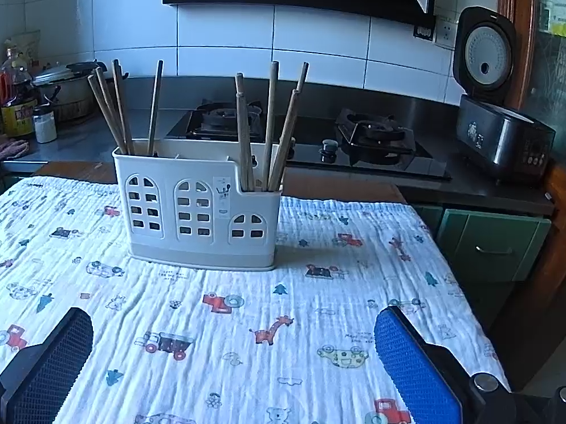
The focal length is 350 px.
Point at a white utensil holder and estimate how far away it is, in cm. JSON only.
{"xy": [189, 214], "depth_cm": 40.3}
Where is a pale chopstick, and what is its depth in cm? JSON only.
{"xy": [265, 176], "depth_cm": 37.7}
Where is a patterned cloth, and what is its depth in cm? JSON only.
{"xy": [233, 419], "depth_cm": 25.6}
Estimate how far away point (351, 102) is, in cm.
113.2
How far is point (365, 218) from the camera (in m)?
0.55
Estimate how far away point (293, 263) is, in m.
0.45
